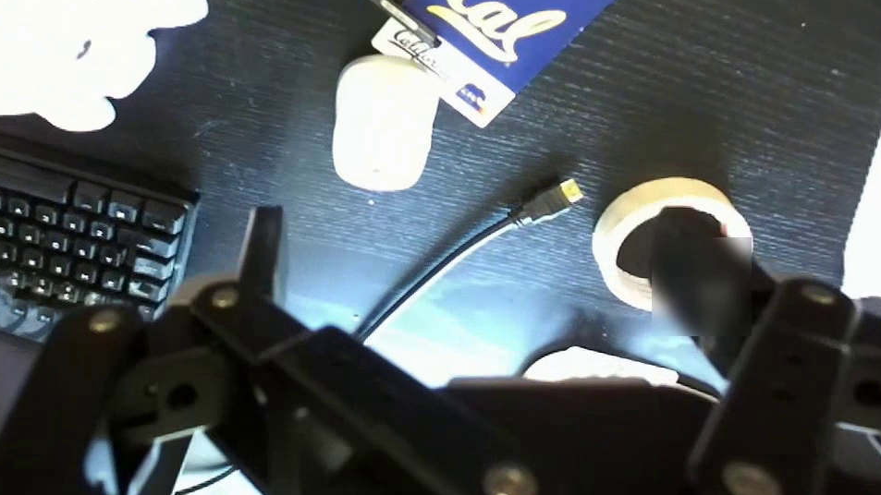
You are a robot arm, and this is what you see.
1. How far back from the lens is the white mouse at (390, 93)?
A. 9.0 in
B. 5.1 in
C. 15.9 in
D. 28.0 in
C.
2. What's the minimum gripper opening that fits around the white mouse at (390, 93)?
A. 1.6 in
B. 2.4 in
B.
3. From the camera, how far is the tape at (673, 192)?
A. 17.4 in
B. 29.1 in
A.
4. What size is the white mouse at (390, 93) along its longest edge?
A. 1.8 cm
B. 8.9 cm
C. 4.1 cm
B.
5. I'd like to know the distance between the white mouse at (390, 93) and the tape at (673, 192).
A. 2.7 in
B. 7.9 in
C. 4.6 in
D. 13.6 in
B.
